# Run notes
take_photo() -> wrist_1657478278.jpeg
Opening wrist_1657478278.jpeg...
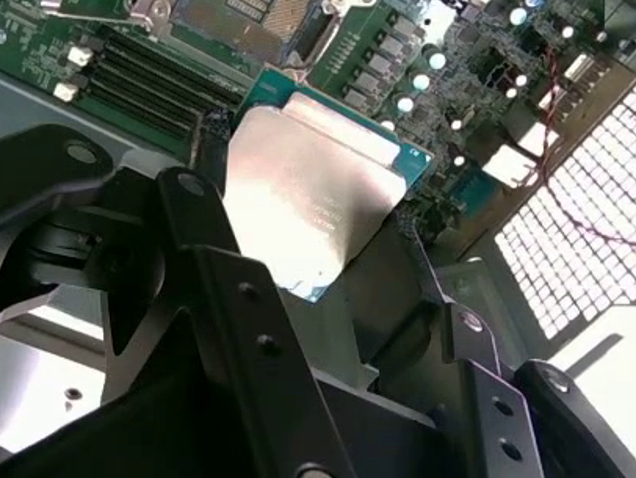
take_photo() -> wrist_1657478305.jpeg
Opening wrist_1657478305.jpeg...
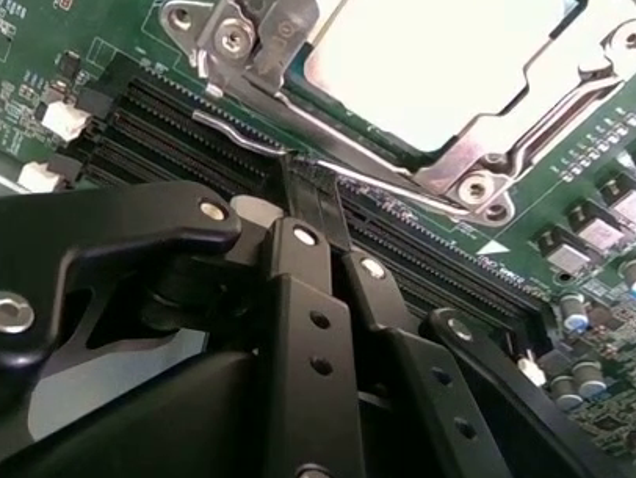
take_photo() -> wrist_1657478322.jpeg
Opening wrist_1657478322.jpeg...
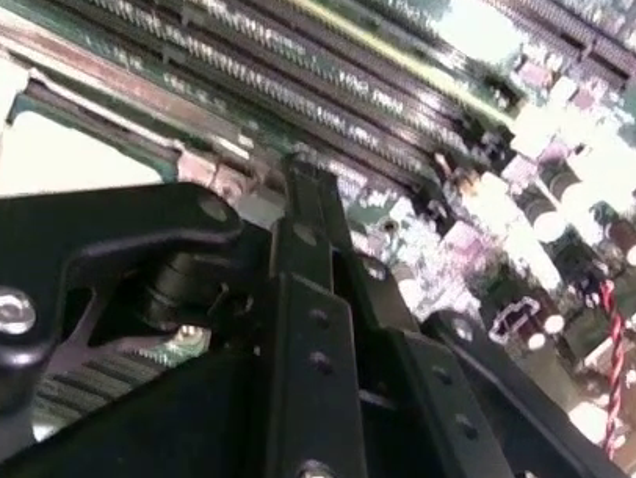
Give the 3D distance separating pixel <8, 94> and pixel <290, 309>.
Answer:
9.1cm
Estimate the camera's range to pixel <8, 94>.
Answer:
13.6cm
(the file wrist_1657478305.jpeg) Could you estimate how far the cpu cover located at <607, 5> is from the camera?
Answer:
12.8cm
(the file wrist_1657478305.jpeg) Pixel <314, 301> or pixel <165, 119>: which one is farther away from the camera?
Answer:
pixel <165, 119>
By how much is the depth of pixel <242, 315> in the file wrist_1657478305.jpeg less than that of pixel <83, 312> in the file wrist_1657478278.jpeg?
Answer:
8.9cm
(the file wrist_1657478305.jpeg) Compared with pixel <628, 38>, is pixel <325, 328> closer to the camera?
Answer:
yes
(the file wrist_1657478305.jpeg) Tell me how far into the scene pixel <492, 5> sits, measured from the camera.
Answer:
12.7cm
